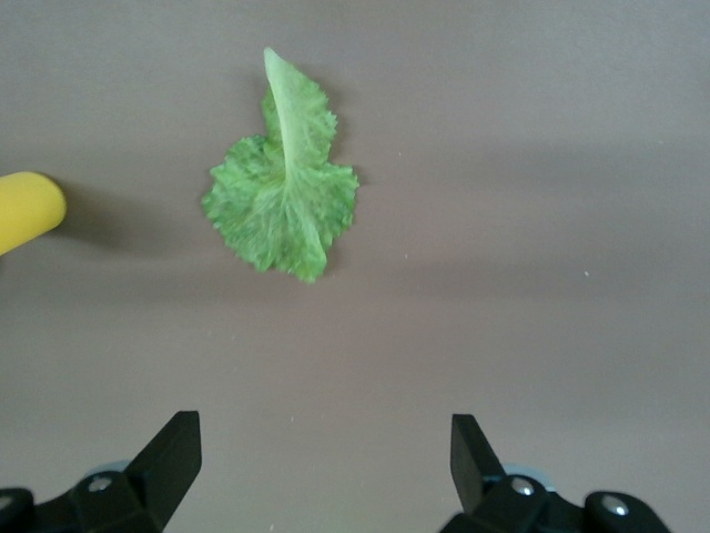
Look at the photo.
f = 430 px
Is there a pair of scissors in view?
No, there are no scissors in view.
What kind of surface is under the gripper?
A plain greyish surface
What's the distance between the point at (x=469, y=177) and the lettuce at pixel (x=283, y=189)?
about 0.148 m
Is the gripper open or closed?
Open
which of the point at (x=24, y=378) and the point at (x=629, y=42) does the camera see from farther away
the point at (x=24, y=378)
How far does the camera sit from the lettuce at pixel (x=283, y=189)?
about 0.330 m
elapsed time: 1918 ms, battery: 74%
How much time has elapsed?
The elapsed time is 1918 ms.
How far does the point at (x=127, y=49) sit from the point at (x=629, y=42)?
about 0.362 m
